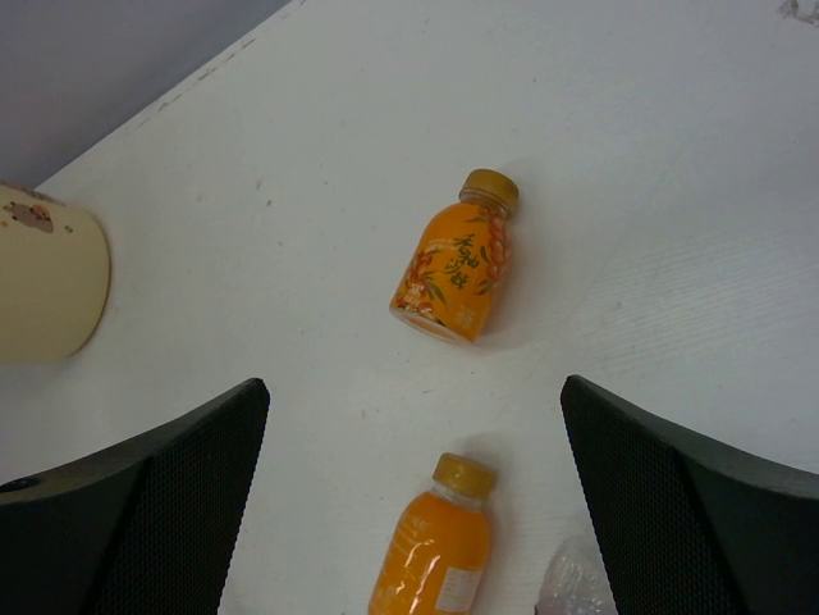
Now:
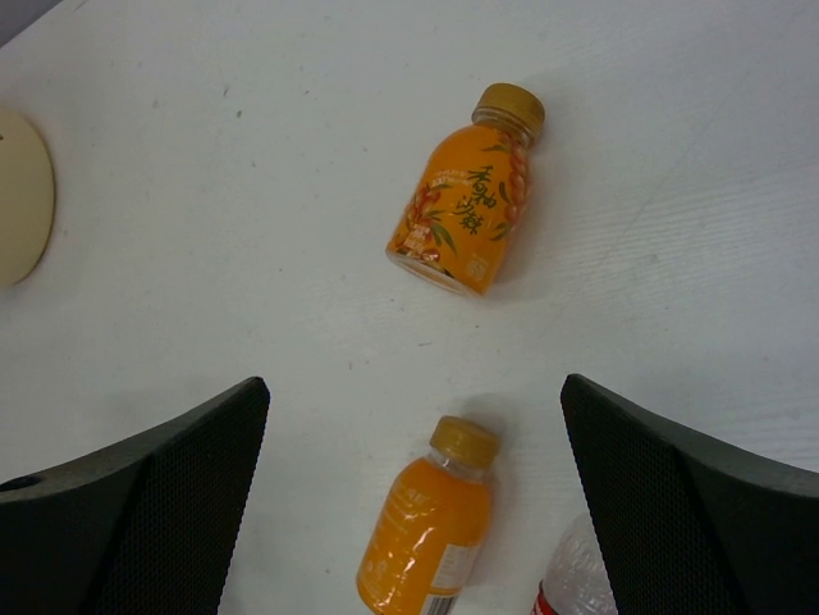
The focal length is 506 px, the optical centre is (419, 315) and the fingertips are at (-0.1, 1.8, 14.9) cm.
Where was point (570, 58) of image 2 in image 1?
[538, 147]
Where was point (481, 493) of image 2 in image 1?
[481, 521]
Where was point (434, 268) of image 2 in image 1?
[429, 319]
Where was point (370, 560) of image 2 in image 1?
[380, 588]
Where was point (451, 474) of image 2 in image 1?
[452, 503]
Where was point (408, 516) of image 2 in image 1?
[413, 543]
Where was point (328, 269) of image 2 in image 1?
[343, 329]
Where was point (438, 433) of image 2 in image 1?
[440, 467]
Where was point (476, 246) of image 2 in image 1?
[463, 299]
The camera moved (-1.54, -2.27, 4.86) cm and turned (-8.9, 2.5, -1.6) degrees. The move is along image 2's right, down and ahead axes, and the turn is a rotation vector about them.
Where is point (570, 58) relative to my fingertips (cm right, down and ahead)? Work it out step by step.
Same point in image 1: (538, 147)
Lens distortion: small
Without the rotation = (538, 147) rotated by (8.9, -2.5, 1.6) degrees = (528, 60)
Shift in x = 528 - 570 = -42 px
Pixels from centre = 528 - 419 = 109 px
Depth = (focal length · move right - pixels from centre · move ahead) / shift = (506 · (-1.54) - 109 · 4.86) / (-42) = (-779.24 - 529.74) / (-42) = -1308.98 / (-42) = 31.2 cm
Right of the camera ≈ 9.4 cm
Down from the camera ≈ -16.1 cm
From the fingertips = (right, down, depth) - fingertips = (9.4, -16.1, 31.2) - (-0.1, 1.8, 14.9) = (9.5, -17.9, 16.3) cm
Between the fingers? no
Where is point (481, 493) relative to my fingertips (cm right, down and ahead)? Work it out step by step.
Same point in image 1: (481, 521)
Lens distortion: small
Without the rotation = (481, 521) rotated by (8.9, -2.5, 1.6) degrees = (452, 435)
Shift in y = 435 - 493 = -58 px
Pixels from centre = 435 - 315 = 120 px
Depth = (focal length · move down - pixels from centre · move ahead) / shift = (506 · (-2.27) - 120 · 4.86) / (-58) = (-1148.62 - 583.2) / (-58) = -1731.82 / (-58) = 29.9 cm
Right of the camera = (x - centre x) · depth / focal length = (481 - 419) · 29.9 / 506 = 3.7 cm
Down from the camera = (y - centre y) · depth / focal length = (493 - 315) · 29.9 / 506 = 10.5 cm
From the fingertips = (right, down, depth) - fingertips = (3.7, 10.5, 29.9) - (-0.1, 1.8, 14.9) = (3.8, 8.7, 15.0) cm
Between the fingers? no
